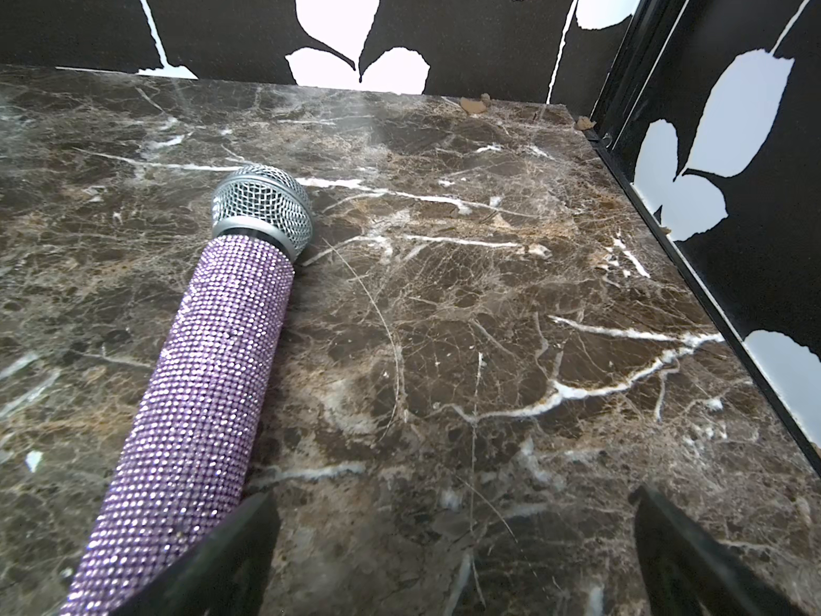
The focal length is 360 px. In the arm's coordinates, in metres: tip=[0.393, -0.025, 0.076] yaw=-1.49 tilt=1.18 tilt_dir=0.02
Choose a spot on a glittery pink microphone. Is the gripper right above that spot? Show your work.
Glittery pink microphone: pixel (174, 491)
Spot straight below the gripper: (428, 553)
Error right in the picture ≈ -0.084 m
Error up in the picture ≈ 0.007 m
Picture right, in the arm's axes = (cos(yaw), sin(yaw)) = (cos(-1.49), sin(-1.49)) = (0.081, -0.997)
Picture up, in the arm's axes = (-sin(yaw), cos(yaw)) = (0.997, 0.081)
Move = error right · picture right + error up · picture up = -0.084 · (0.081, -0.997) + 0.007 · (0.997, 0.081) = (0.000, 0.084) m
Target = tip + move = (0.393, -0.025) + (0.000, 0.084) = (0.393, 0.059) m
Length of the move = √(0.000² + 0.084²) = 0.084 m
Lined up (within 0.02 m)? 0.084 ≥ 0.02, so no
